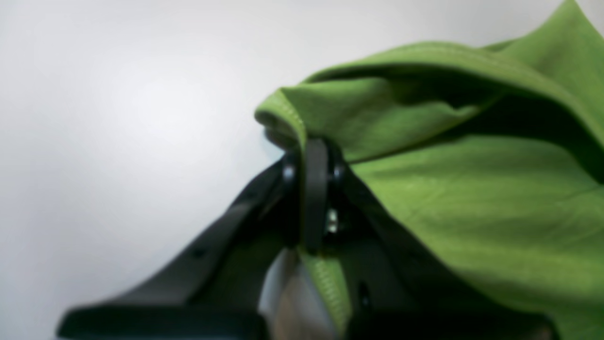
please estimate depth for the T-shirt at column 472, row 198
It's about 4.9 in away.
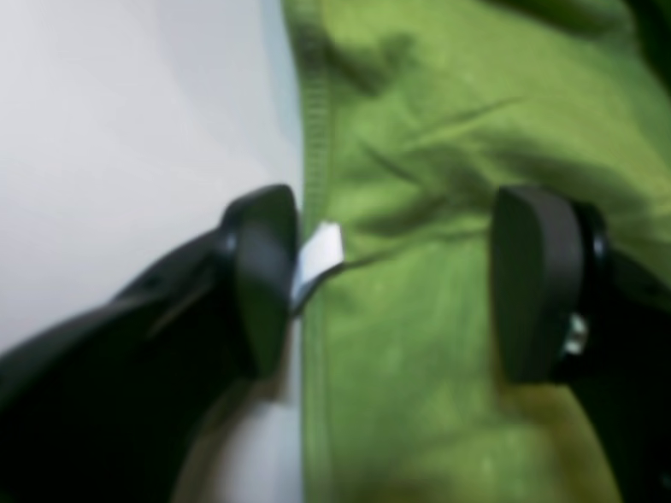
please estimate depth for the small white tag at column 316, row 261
It's about 4.3 in away.
